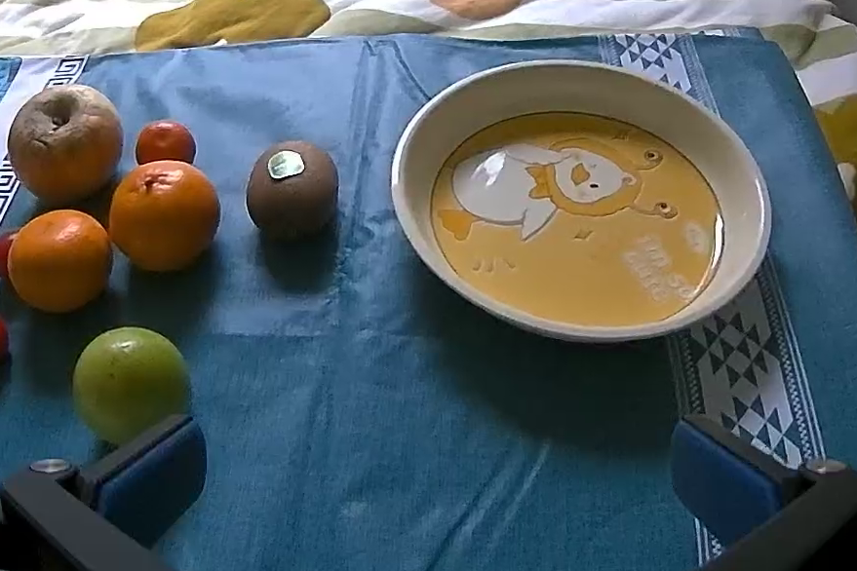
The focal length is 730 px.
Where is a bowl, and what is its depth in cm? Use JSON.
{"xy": [580, 95], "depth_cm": 43.6}
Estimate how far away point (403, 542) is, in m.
0.28
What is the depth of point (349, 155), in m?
0.43
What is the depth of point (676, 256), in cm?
36.9
